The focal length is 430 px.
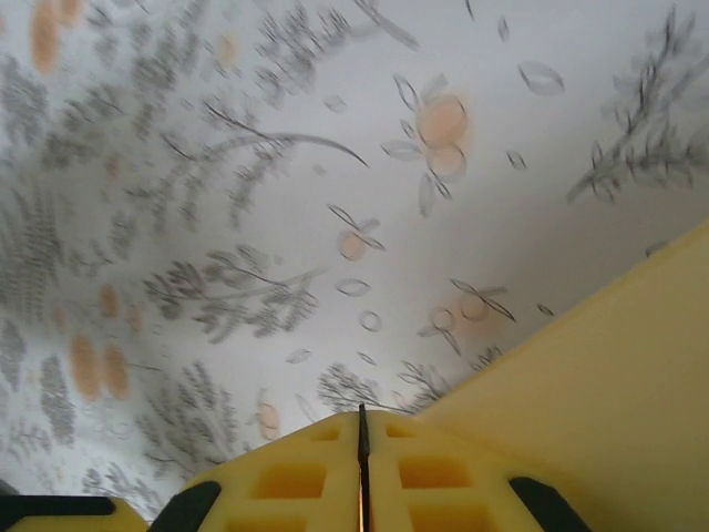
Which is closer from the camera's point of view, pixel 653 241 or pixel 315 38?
pixel 653 241

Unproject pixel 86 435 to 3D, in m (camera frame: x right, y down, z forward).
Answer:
(-0.165, 0.103, 0.260)

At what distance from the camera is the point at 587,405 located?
6.7 centimetres

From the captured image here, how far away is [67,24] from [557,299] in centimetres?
27.7

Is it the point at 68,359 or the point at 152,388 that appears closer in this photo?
the point at 152,388

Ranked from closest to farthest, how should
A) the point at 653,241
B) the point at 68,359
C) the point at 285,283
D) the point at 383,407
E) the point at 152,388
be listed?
1. the point at 653,241
2. the point at 383,407
3. the point at 285,283
4. the point at 152,388
5. the point at 68,359

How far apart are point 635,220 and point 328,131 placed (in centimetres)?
8.4

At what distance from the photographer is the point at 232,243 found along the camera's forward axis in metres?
0.161

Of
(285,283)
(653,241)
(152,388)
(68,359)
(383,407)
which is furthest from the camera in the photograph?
(68,359)

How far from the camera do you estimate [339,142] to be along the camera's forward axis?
0.127 meters

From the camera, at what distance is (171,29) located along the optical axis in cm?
17.3

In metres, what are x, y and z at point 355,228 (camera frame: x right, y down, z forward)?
(-0.001, -0.011, 0.126)

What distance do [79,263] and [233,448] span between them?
153 millimetres

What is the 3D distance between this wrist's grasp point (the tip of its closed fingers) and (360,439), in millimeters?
19

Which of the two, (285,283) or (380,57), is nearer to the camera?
(380,57)

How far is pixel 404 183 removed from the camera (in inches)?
4.53

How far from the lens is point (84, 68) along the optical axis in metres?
0.221

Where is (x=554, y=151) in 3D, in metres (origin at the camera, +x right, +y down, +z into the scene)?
(0.042, -0.025, 0.093)

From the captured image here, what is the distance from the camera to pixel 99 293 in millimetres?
232

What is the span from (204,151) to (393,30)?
0.291ft

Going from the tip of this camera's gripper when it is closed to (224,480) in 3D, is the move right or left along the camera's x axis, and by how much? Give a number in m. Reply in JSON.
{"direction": "left", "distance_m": 0.021}

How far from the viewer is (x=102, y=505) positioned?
0.487 ft

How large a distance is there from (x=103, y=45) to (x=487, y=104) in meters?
0.200

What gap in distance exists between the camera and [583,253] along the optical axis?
0.091m

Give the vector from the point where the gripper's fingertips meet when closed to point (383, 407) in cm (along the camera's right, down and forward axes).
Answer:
(0.6, 0.5, 3.2)

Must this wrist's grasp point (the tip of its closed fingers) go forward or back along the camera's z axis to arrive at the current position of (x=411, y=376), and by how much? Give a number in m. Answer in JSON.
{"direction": "forward", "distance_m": 0.026}

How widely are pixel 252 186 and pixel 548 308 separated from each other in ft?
0.341
